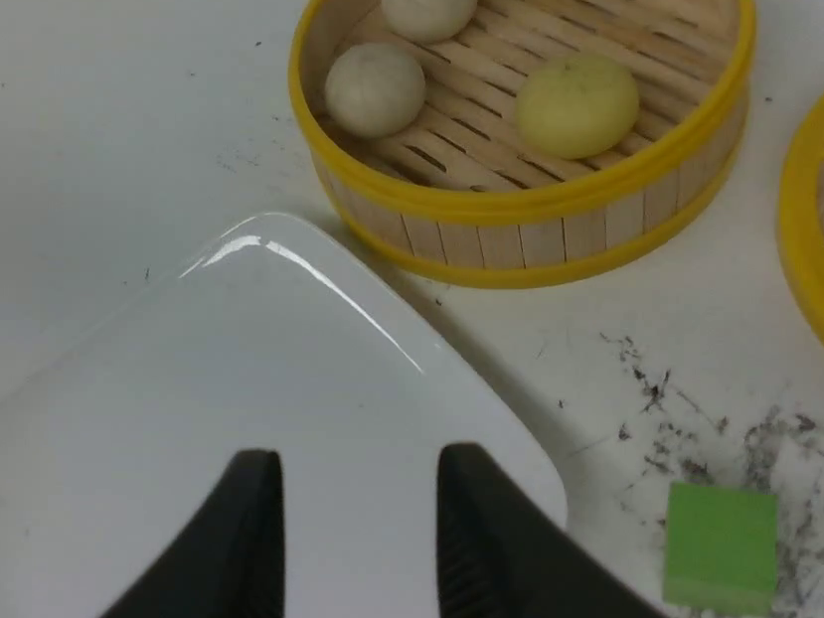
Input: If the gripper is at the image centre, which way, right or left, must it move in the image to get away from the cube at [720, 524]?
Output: Left.
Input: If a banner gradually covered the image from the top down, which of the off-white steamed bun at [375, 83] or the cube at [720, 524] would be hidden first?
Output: The off-white steamed bun.
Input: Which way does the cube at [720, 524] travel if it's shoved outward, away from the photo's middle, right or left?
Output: Right.
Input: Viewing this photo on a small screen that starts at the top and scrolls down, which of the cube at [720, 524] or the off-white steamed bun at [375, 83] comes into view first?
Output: The off-white steamed bun.
